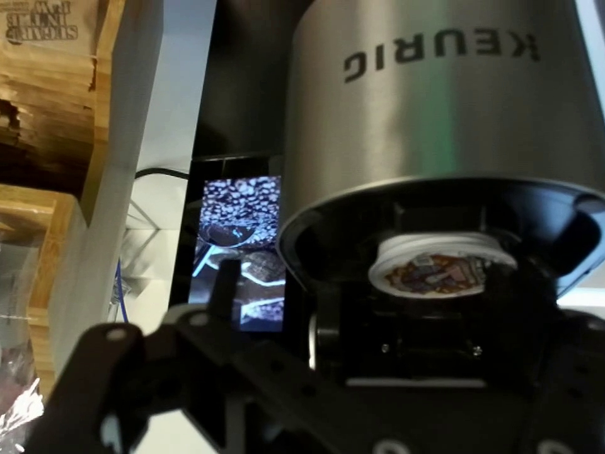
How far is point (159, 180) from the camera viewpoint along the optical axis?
2.428ft

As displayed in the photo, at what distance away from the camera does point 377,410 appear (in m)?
0.090

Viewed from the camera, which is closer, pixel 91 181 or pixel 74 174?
pixel 91 181

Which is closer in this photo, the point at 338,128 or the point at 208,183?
the point at 338,128

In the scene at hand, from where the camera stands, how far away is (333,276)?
21.3 cm

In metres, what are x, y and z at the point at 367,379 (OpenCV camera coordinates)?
(0.031, 0.074, 0.226)

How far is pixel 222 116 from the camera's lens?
0.301 m

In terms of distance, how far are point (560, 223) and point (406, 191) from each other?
2.62 inches

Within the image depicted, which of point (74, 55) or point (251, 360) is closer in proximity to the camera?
point (251, 360)

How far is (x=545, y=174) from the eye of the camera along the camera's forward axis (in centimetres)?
12.5

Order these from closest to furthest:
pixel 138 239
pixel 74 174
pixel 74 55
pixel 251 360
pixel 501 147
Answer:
1. pixel 251 360
2. pixel 501 147
3. pixel 74 55
4. pixel 74 174
5. pixel 138 239

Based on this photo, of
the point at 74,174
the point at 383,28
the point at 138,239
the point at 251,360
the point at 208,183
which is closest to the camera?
the point at 251,360

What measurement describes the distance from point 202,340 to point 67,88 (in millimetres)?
229

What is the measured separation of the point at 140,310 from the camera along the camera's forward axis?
898 mm

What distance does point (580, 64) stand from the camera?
0.501 feet

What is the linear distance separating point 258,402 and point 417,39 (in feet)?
0.375

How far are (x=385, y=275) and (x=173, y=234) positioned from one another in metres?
0.819

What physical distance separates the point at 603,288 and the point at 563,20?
2.778 feet

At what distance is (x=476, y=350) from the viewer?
0.210 metres

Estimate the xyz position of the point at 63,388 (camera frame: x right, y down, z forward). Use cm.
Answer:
(-4.7, 3.2, 8.7)

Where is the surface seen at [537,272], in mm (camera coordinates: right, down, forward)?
(96, 19, 196)

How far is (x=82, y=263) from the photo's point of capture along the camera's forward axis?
23.3 cm
